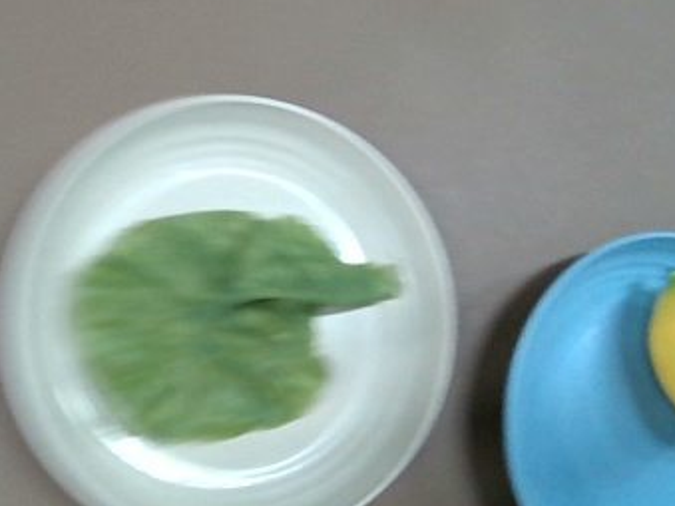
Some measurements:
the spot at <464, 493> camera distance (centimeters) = 38.1
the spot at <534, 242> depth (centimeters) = 41.7
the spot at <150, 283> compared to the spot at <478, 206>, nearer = spot at <150, 283>
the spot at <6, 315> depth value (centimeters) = 32.1
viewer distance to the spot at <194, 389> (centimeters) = 33.6
